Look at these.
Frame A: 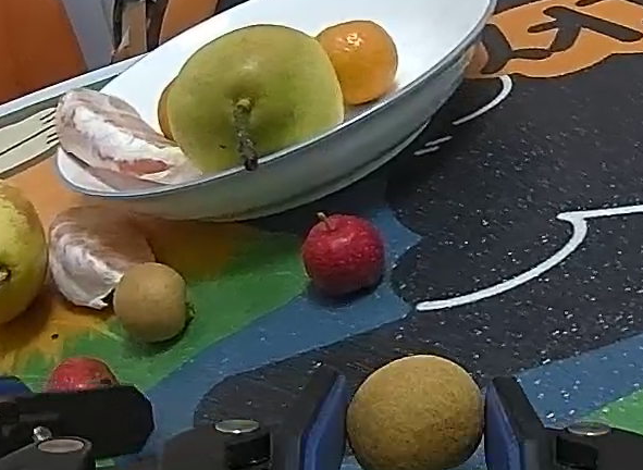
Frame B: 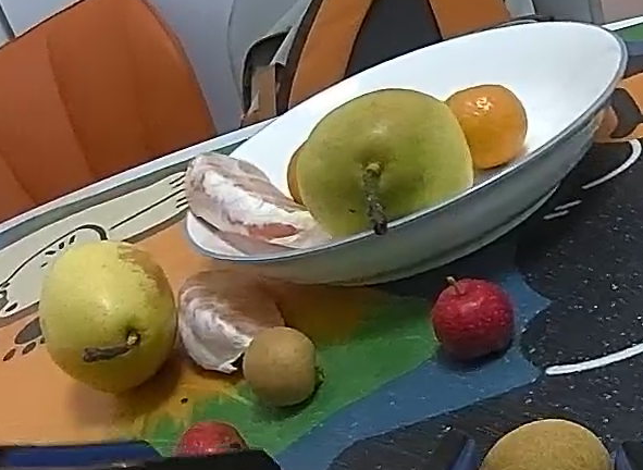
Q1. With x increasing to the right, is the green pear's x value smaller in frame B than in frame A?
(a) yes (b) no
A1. b

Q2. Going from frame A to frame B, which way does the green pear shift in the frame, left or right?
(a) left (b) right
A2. b

